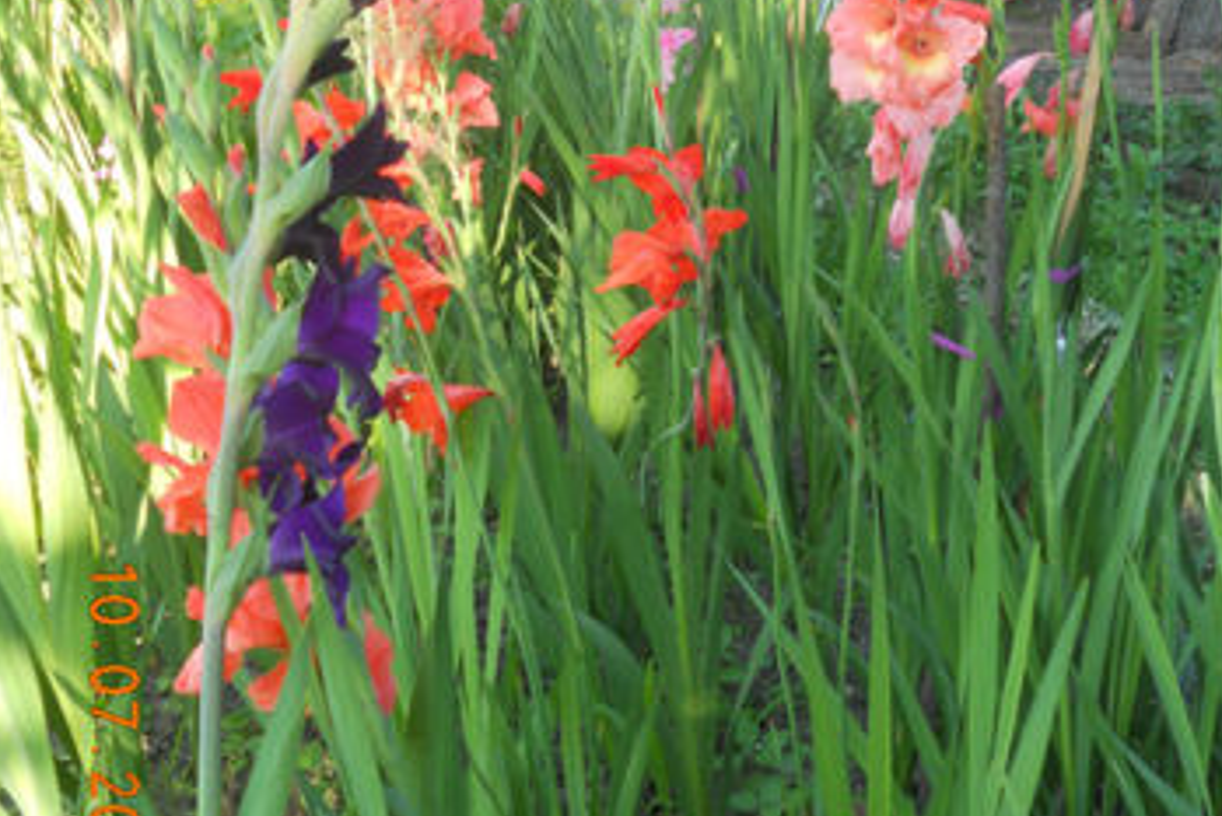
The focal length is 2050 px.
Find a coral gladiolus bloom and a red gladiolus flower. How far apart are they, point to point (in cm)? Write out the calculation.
Coral gladiolus bloom: pixel (905, 71), depth ≈ 144.9 cm
Red gladiolus flower: pixel (667, 236), depth ≈ 129.1 cm
Difference in the image plane ≈ 20.7 cm
Depth difference = 144.9 − 129.1 = 15.8 cm
Distance = √(difference in the image plane² + depth difference²) = √(20.7² + 15.8²) = 26.0 cm
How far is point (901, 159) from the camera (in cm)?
151.1
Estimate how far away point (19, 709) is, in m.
1.147
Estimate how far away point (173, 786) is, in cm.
131.8
